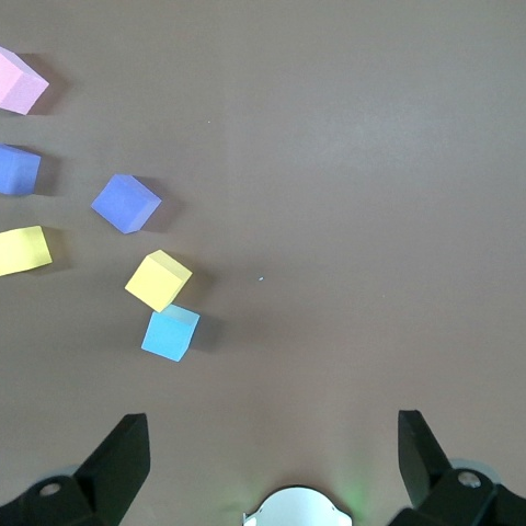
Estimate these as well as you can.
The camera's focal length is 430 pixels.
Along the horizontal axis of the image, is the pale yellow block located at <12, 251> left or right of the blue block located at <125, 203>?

left

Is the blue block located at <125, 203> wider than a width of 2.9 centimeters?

Yep.

